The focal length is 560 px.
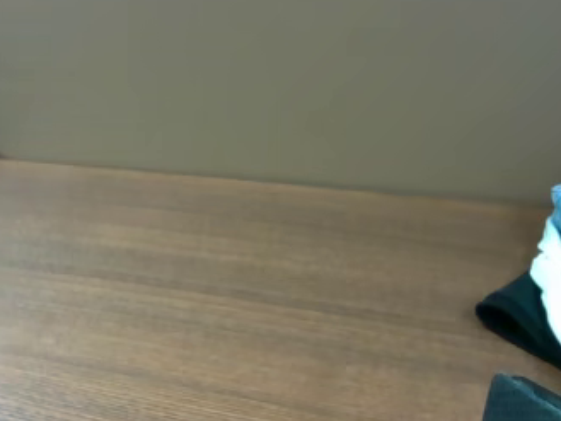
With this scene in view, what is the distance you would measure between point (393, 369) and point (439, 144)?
0.947 feet

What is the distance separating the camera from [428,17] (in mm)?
528

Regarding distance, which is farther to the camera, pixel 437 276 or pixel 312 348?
pixel 437 276

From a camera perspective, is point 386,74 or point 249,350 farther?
point 386,74

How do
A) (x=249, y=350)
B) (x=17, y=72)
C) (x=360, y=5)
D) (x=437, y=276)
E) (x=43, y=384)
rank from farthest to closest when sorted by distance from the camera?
1. (x=17, y=72)
2. (x=360, y=5)
3. (x=437, y=276)
4. (x=249, y=350)
5. (x=43, y=384)

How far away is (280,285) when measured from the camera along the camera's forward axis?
0.457 metres

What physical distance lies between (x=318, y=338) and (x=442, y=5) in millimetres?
329

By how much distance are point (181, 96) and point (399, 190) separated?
262 millimetres

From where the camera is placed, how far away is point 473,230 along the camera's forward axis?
0.550 m

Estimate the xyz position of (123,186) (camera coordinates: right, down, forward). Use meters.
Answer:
(-0.180, -0.027, 0.621)

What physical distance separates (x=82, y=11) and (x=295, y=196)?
30.7 cm

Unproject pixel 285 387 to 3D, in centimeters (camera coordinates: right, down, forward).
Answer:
(0.3, 11.3, 35.6)

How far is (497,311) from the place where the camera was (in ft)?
1.381

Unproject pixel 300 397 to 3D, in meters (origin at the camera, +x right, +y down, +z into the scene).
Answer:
(0.012, 0.117, 0.349)

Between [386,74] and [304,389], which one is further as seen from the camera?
[386,74]

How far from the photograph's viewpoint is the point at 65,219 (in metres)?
0.549

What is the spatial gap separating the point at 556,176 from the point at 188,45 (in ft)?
1.321

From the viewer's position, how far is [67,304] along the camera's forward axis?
0.421m

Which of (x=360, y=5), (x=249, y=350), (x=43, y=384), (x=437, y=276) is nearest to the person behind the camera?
(x=43, y=384)

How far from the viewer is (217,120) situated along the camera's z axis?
615 mm

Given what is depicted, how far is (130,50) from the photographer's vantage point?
23.21 inches

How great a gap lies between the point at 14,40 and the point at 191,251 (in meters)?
0.341

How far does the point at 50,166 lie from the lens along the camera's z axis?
26.28 inches
